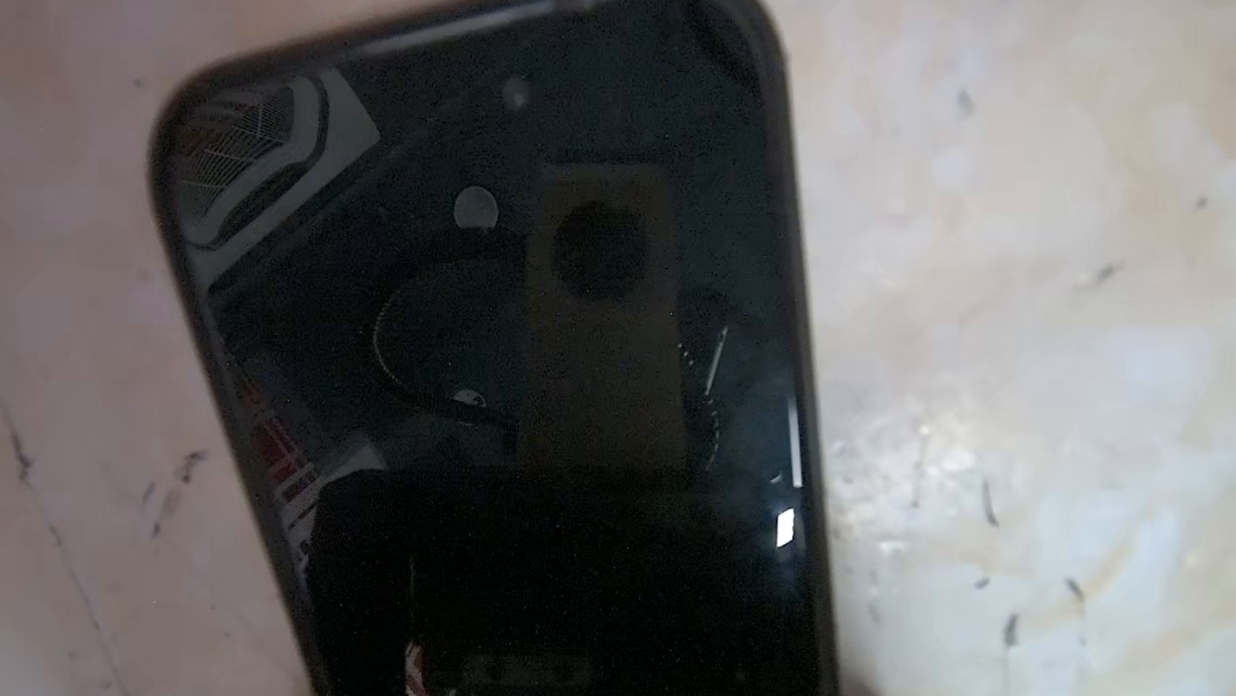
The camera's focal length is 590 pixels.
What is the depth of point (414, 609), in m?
0.092
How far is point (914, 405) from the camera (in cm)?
8.4
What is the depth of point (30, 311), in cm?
8.2
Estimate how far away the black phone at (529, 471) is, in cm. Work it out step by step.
Real size ≈ 8.4 cm
Edge pixels: (253, 496), (816, 447)
Apparent size = sqrt((816 - 253)^2 + (496 - 447)^2) = 565 px
Depth = focal length * real size / apparent size = 590 * 8.4 / 565 = 8.8 cm
